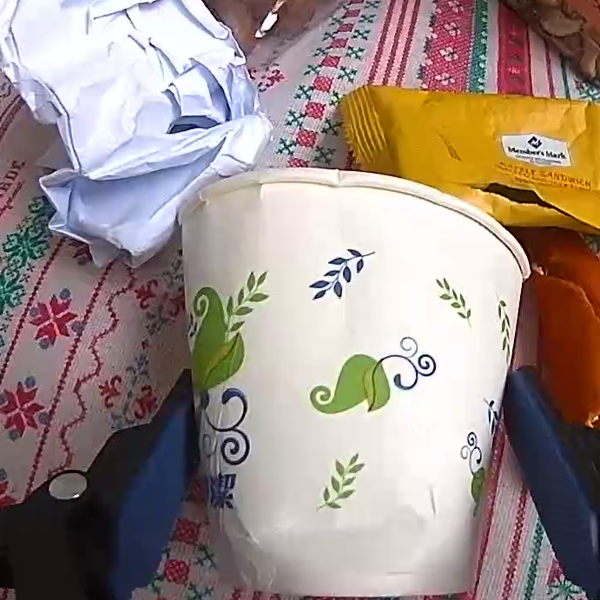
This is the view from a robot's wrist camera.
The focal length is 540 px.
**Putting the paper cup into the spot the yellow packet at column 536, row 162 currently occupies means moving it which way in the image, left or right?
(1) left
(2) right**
(2) right

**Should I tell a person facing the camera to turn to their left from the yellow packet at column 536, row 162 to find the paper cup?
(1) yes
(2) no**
(2) no

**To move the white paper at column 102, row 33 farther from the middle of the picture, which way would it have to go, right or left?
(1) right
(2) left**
(2) left

